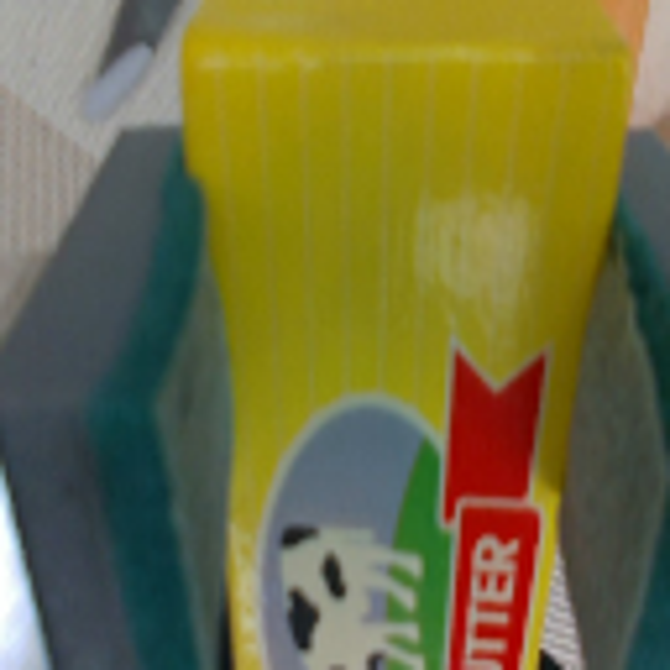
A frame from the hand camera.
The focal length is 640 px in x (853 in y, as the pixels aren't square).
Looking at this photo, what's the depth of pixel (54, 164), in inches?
7.8 inches.
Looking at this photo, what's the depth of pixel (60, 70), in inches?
7.3 inches.
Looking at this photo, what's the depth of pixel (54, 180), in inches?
7.9 inches.
